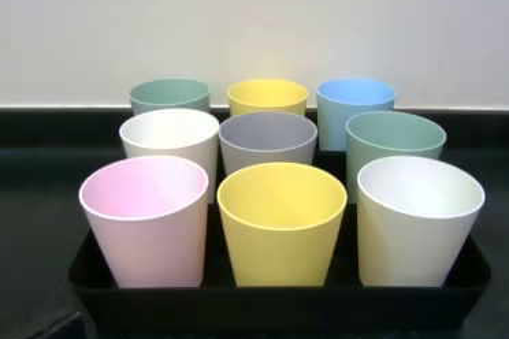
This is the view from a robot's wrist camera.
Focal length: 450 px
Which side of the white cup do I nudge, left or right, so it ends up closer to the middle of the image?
right
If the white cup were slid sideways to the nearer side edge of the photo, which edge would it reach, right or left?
right
